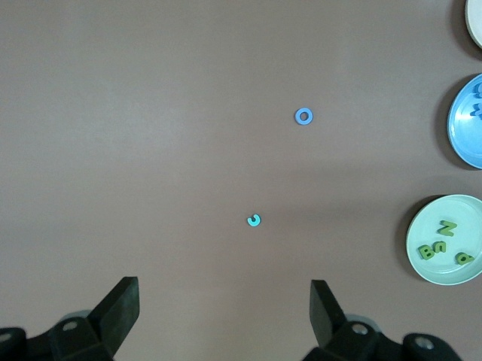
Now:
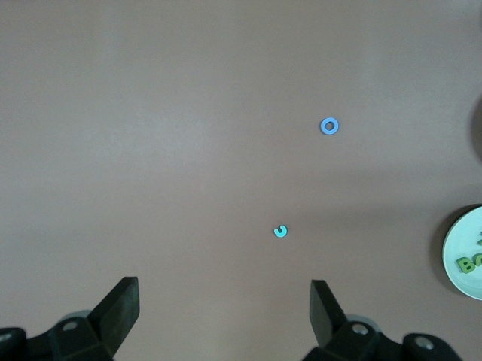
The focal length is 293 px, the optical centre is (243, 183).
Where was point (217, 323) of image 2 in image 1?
[189, 312]
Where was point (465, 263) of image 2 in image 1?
[426, 250]
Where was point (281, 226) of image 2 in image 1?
[254, 215]
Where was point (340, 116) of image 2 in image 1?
[314, 107]
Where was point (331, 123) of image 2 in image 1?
[306, 114]
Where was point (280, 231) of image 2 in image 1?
[253, 220]
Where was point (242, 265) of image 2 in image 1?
[215, 254]
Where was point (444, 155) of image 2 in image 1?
[410, 148]
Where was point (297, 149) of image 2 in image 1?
[271, 138]
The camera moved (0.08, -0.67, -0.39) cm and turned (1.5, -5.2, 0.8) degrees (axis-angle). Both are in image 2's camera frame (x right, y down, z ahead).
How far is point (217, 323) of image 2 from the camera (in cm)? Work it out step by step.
Match in image 1: (189, 312)
Lens distortion: small
Corrected for the turn = (189, 312) rotated by (-1.5, 5.2, -0.8) degrees = (217, 320)
Disparity in y = 320 - 323 = -3 px, too small to triangulate
Depth by eye ≈ 63.7 cm
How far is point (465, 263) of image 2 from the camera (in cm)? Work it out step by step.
Match in image 1: (426, 250)
Lens distortion: small
Corrected for the turn = (426, 250) rotated by (-1.5, 5.2, -0.8) degrees = (468, 260)
Disparity in x = 468 - 465 = 3 px, too small to triangulate
Depth by eye ≈ 58.1 cm
